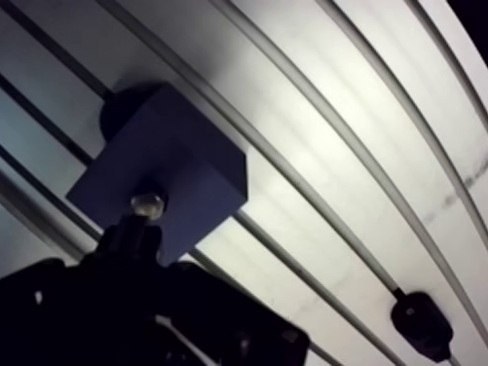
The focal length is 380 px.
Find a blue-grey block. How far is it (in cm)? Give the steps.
Pixel: (168, 149)
Endpoints: (114, 137), (216, 226)
Apparent size = sqrt((216 - 114)**2 + (226 - 137)**2) = 135 px
Physical size ~ 7.3 cm
Depth = focal length * physical size / apparent size = 380 * 7.3 / 135 = 20.5 cm
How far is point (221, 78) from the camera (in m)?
0.24
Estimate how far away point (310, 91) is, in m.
0.24
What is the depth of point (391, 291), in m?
0.31
